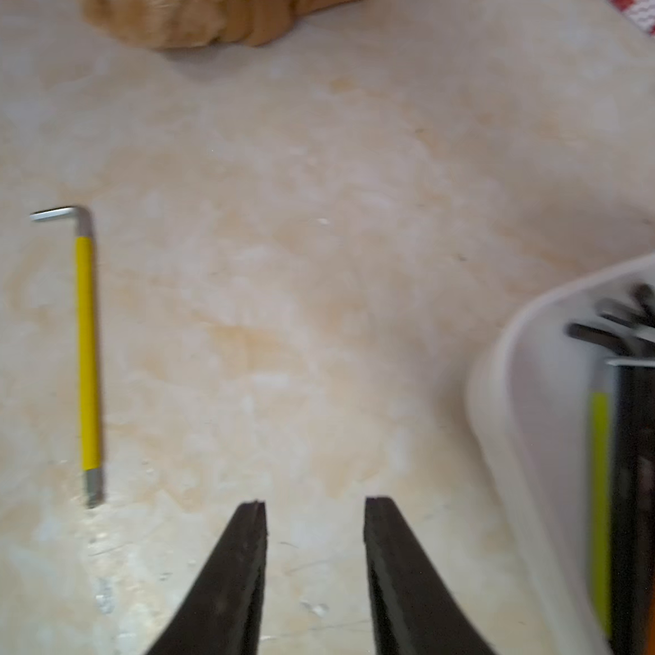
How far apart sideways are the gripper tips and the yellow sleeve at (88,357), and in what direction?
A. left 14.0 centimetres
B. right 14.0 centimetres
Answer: A.
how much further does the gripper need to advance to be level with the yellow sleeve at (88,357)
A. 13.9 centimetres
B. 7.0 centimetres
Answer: A.
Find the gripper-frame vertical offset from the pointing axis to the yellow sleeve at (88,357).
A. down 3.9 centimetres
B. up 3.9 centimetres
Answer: A.
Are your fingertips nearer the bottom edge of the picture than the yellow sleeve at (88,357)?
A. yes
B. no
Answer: A.
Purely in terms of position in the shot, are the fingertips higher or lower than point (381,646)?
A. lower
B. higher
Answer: B.
